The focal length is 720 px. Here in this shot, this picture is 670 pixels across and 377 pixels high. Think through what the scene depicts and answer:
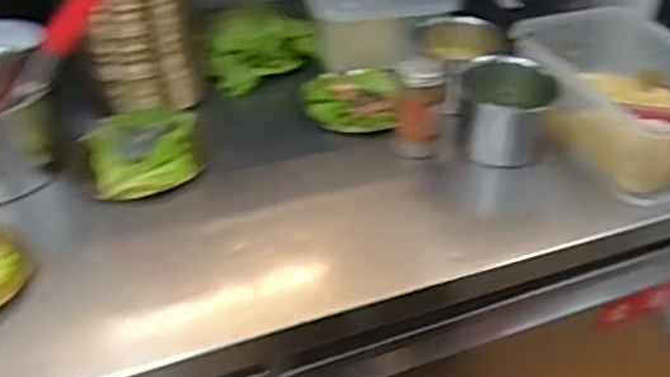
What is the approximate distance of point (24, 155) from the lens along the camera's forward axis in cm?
90.1

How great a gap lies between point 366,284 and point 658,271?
0.413 m

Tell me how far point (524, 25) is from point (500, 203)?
29.8cm

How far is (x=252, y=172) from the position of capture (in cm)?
94.5

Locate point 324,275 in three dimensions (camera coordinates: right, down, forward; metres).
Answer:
(-0.010, 0.095, 0.788)

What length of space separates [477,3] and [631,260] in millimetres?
466

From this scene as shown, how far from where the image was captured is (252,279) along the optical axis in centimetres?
79.6

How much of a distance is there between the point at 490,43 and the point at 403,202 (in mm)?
382

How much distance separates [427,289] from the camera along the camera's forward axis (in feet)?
2.525

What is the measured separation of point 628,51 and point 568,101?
0.753ft

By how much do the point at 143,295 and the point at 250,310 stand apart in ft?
0.388

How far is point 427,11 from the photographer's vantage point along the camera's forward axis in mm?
1087

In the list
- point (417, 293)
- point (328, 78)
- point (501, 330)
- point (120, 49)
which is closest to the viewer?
point (417, 293)

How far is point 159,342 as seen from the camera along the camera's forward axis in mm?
782

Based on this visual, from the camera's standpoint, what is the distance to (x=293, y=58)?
3.621 ft

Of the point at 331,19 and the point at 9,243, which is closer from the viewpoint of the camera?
the point at 9,243

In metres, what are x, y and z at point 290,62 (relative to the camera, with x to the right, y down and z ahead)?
(-0.065, -0.192, 1.107)

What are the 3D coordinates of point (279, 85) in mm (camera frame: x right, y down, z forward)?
(-79, -151, 1062)

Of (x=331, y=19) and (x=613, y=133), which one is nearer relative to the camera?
(x=613, y=133)

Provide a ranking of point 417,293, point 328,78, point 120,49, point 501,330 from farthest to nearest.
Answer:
1. point 328,78
2. point 120,49
3. point 501,330
4. point 417,293

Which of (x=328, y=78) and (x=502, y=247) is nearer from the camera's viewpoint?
(x=502, y=247)

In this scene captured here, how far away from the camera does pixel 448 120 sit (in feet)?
3.387

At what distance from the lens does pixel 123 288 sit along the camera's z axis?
80.5 centimetres
